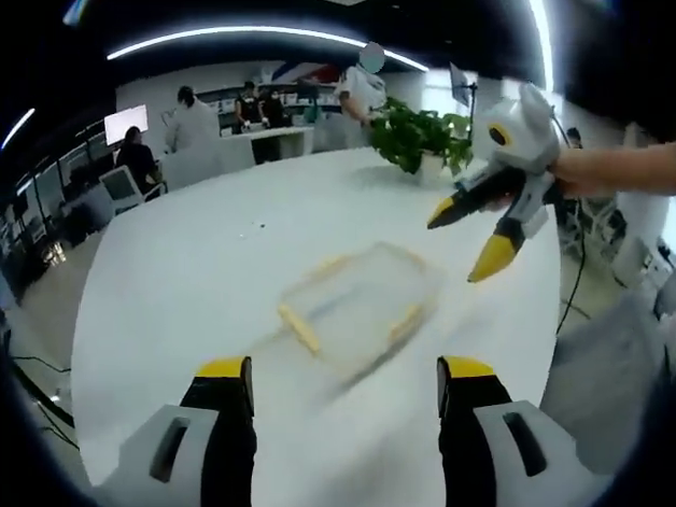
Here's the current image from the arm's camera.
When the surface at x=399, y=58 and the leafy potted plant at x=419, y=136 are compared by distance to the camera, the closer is the leafy potted plant at x=419, y=136.
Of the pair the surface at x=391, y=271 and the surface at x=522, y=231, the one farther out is the surface at x=391, y=271.
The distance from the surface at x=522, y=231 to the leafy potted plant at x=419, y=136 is 0.572 m.
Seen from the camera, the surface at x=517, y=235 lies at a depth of 0.154 m.
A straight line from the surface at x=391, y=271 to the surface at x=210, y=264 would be 0.319 m long.
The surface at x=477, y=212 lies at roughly 0.575 m from the camera.
